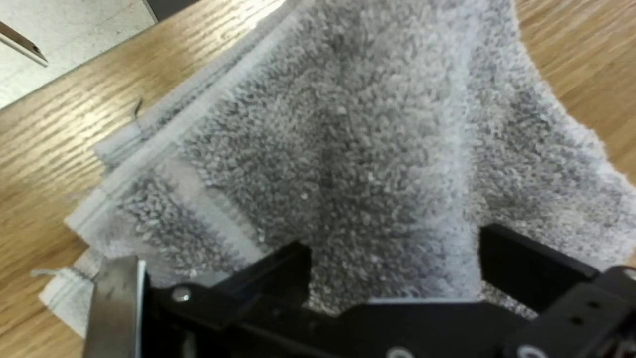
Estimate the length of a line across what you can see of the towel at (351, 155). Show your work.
Actual size ≈ 19.8 cm
Edges: (96, 152), (607, 159)
Size in the image = √((607 − 96)² + (159 − 152)²) = 511 px
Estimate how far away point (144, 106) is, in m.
0.125
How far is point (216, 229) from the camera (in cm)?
13.1
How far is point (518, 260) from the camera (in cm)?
11.3
